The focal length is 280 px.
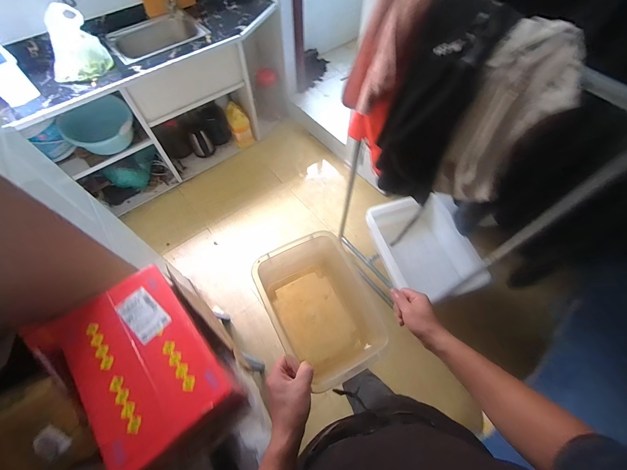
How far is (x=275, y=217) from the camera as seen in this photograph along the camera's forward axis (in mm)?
1703

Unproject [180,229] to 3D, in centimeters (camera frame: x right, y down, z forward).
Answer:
(-75.2, -3.2, 159.1)

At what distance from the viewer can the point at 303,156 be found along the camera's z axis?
73.49 inches

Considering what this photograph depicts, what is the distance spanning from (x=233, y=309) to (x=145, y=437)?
0.88 meters

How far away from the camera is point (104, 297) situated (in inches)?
25.70

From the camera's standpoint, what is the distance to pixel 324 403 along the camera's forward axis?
3.759 ft

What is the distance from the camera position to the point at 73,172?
1.27 m

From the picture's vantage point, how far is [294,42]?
5.331ft

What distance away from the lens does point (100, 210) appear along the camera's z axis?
0.81 meters

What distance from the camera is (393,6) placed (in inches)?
21.00

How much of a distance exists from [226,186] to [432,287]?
4.356 feet

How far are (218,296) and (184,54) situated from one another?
1.11 meters

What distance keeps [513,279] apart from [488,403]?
0.47 metres

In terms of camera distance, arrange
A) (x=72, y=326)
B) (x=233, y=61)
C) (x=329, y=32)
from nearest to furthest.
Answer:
1. (x=72, y=326)
2. (x=233, y=61)
3. (x=329, y=32)

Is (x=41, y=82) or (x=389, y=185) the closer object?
(x=389, y=185)

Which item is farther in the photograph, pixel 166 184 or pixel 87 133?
pixel 166 184

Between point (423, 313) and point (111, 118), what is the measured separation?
5.193 feet

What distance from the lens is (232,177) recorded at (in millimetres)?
1818

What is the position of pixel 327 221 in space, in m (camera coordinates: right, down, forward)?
(0.085, -0.079, 1.654)

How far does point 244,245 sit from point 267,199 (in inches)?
13.74

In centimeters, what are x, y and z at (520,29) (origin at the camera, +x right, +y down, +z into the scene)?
(31.5, -31.3, 42.7)

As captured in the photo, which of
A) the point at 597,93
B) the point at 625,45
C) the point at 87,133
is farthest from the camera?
the point at 87,133

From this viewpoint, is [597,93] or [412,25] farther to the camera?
[412,25]
